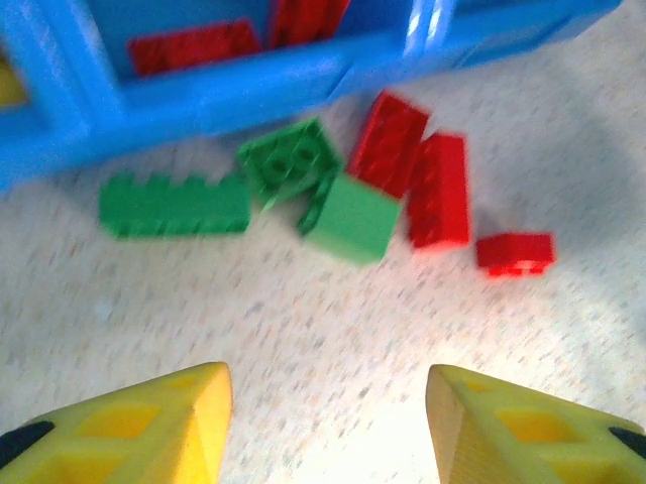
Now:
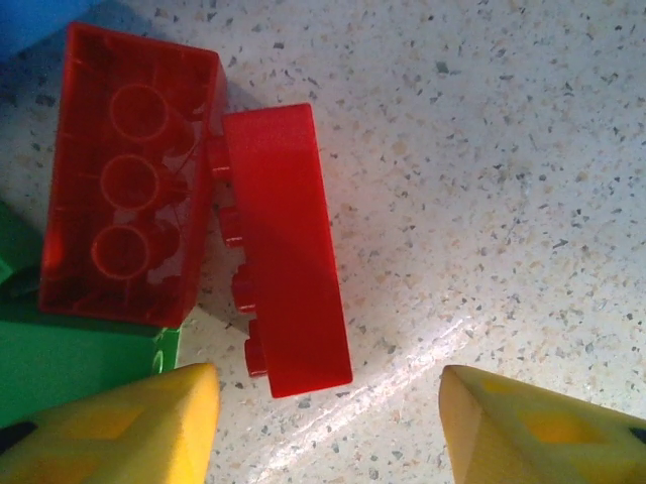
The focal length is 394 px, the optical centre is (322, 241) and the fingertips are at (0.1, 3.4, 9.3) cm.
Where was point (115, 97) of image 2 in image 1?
[391, 120]
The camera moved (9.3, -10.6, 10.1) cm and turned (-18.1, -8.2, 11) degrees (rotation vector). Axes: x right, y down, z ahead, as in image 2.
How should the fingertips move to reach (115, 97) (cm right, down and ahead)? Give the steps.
In image 1: (391, 120)
Lens distortion: small
Without the rotation = (391, 120) rotated by (18.1, 8.2, -11) degrees = (425, -65)
Parallax in x = 425 - 115 = 310 px
Pixels from centre = 425 - 322 = 103 px
Depth = (focal length * move right - pixels from centre * move ahead) / parallax = (394 * 9.3 - 103 * 10.1) / 310 = (3664.2 - 1040.3) / 310 = 2623.9 / 310 = 8.5 cm
Right of the camera = (x - centre x) * depth / focal length = (115 - 322) * 8.5 / 394 = -4.5 cm
Down from the camera = (y - centre y) * depth / focal length = (97 - 241) * 8.5 / 394 = -3.1 cm
Offset = (right, down, depth) - fingertips = (-4.5, -3.1, 8.5) - (0.1, 3.4, 9.3) = (-4.6, -6.5, -0.8) cm
Would the fingertips close on that exact spot? no
